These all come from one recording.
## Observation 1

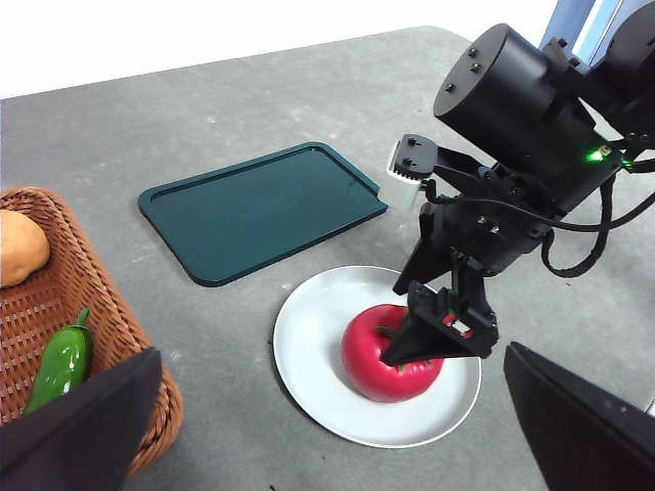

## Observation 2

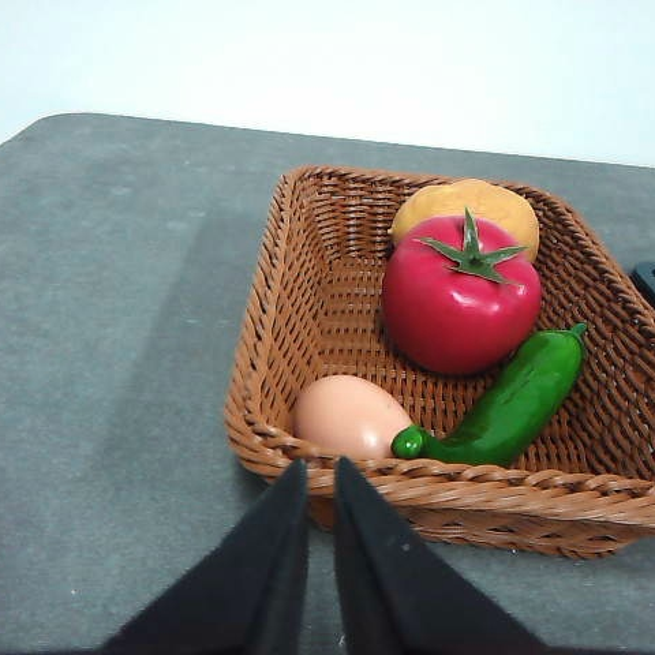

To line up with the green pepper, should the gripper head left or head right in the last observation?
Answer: Right
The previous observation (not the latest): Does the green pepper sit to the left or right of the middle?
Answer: Left
